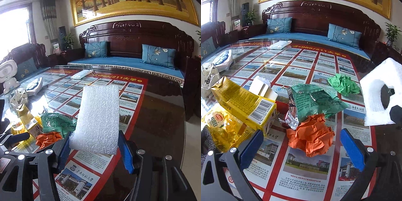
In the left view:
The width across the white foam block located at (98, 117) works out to 49 mm.
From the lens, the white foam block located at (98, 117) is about 111 mm away.
